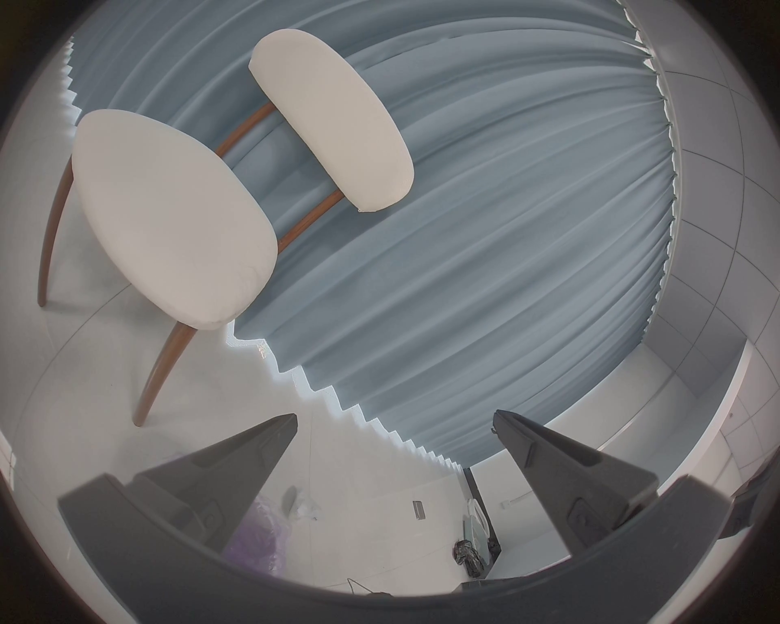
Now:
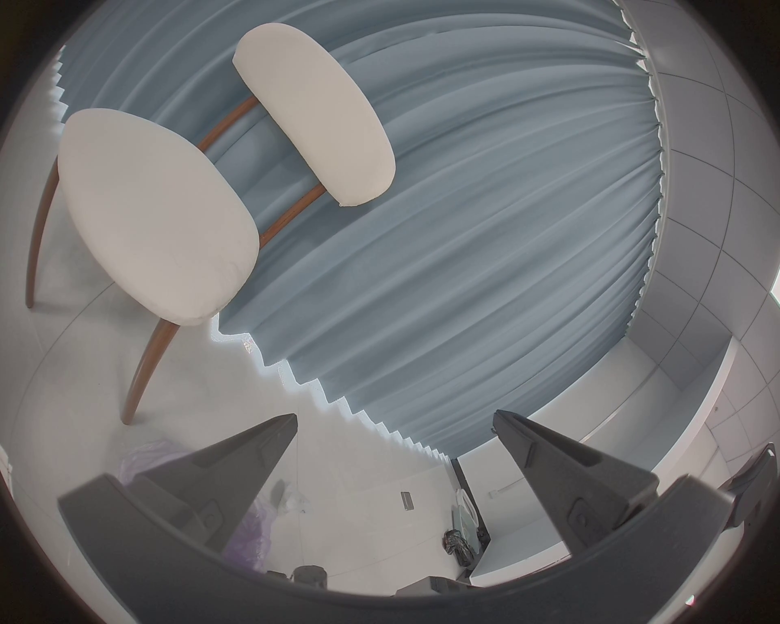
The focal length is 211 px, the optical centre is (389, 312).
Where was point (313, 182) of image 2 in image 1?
[331, 188]
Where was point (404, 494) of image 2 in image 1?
[415, 503]
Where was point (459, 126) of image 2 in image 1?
[475, 132]
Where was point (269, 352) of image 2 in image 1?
[284, 358]
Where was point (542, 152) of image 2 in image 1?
[558, 156]
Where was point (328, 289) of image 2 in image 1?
[345, 295]
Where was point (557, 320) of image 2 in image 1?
[574, 327]
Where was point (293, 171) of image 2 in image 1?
[310, 177]
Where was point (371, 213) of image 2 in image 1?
[390, 218]
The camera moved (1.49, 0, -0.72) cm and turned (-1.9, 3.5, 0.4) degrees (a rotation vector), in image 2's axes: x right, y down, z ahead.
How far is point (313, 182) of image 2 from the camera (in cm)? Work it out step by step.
In image 1: (331, 188)
Lens distortion: too large to triangulate
Depth ≈ 46.2 cm
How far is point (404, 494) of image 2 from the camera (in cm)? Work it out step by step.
In image 1: (415, 503)
Lens distortion: too large to triangulate
Depth ≈ 102.5 cm
